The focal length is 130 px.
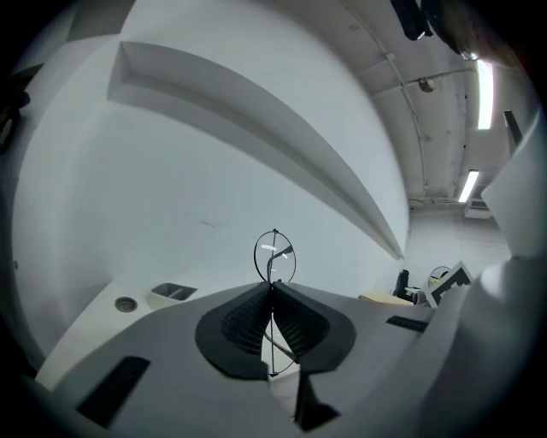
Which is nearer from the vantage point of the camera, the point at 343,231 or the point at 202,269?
the point at 202,269

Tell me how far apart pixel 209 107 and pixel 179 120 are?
0.10 meters

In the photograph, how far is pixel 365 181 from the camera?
0.54 meters

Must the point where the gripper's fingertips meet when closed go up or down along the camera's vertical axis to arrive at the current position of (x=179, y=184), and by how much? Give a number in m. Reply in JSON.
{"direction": "up", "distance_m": 0.148}

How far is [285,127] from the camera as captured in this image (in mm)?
356

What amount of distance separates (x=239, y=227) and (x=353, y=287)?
3.478 ft

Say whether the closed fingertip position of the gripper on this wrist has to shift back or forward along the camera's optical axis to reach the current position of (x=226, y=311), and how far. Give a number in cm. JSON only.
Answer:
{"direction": "back", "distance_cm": 4.9}

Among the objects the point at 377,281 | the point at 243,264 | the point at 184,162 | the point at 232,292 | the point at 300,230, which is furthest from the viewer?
the point at 377,281

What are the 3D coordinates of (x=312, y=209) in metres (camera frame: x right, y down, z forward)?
(0.178, -0.051, 0.534)

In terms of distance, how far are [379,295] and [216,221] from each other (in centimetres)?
172.4

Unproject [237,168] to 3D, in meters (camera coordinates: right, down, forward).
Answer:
(-0.099, -0.157, 0.358)

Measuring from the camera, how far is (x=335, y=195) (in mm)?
615

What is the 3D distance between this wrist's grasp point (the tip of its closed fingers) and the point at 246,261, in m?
0.32

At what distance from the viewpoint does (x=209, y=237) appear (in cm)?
34.0

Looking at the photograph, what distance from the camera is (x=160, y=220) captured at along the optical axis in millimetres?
270

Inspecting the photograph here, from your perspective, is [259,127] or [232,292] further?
[259,127]

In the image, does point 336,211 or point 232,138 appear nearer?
point 232,138

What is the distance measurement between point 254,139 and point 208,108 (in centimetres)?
17.0

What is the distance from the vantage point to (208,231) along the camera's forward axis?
0.34 metres

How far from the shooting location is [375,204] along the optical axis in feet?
2.10

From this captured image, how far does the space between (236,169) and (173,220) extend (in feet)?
0.73

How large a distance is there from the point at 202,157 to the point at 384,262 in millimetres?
2072

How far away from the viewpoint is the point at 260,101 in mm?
283

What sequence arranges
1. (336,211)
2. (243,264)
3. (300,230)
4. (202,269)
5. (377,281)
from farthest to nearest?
(377,281) → (336,211) → (300,230) → (243,264) → (202,269)

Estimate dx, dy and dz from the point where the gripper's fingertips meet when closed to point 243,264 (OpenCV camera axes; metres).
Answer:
(-0.097, 0.088, 0.288)

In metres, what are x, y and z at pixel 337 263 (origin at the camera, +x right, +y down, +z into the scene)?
(0.394, 0.250, 0.694)

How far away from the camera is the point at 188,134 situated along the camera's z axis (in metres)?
0.28
